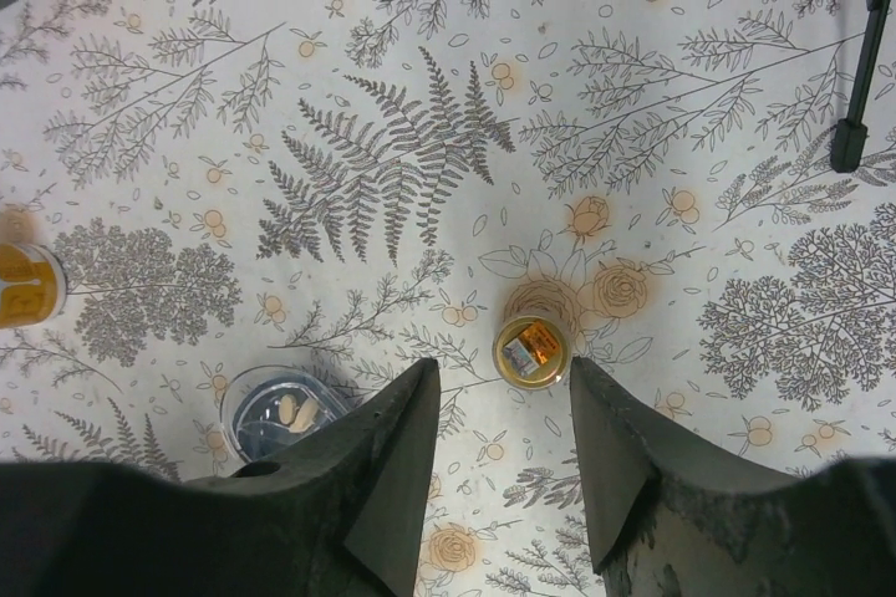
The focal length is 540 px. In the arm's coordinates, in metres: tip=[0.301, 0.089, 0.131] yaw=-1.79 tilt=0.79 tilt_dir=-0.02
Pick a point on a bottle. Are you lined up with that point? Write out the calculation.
Bottle: pixel (19, 276)
Going straight down, the gripper lands at: (556, 314)
Error right in the picture ~ -0.303 m
Error up in the picture ~ 0.021 m
Picture right, in the arm's axes = (cos(yaw), sin(yaw)) = (cos(-1.79), sin(-1.79)) = (-0.217, -0.976)
Picture up, in the arm's axes = (-sin(yaw), cos(yaw)) = (0.976, -0.217)
Move = error right * picture right + error up * picture up = -0.303 * (-0.217, -0.976) + 0.021 * (0.976, -0.217) = (0.086, 0.291) m
New position = tip + move = (0.301, 0.089) + (0.086, 0.291) = (0.387, 0.380) m
Length of the move = sqrt(0.086**2 + 0.291**2) = 0.303 m
Lined up (within 0.02 m)? 0.303 >= 0.02, so no
